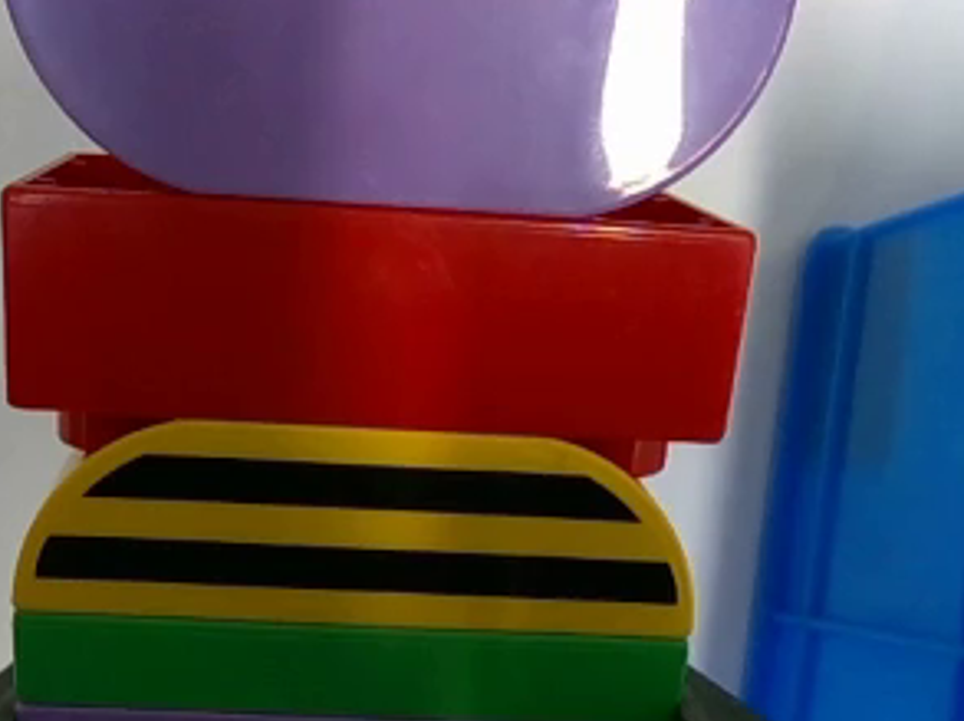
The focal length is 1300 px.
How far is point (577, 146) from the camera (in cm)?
10.9
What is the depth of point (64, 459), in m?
0.248
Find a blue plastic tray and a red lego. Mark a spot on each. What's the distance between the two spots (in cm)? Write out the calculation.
Blue plastic tray: pixel (949, 646), depth ≈ 21.6 cm
Red lego: pixel (159, 301), depth ≈ 11.2 cm
Difference across the image ≈ 12.2 cm
Depth difference = 21.6 - 11.2 = 10.4 cm
Total distance = sqrt(difference across the image^2 + depth difference^2) = sqrt(12.2^2 + 10.4^2) = 16.0 cm
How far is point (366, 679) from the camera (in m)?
0.120
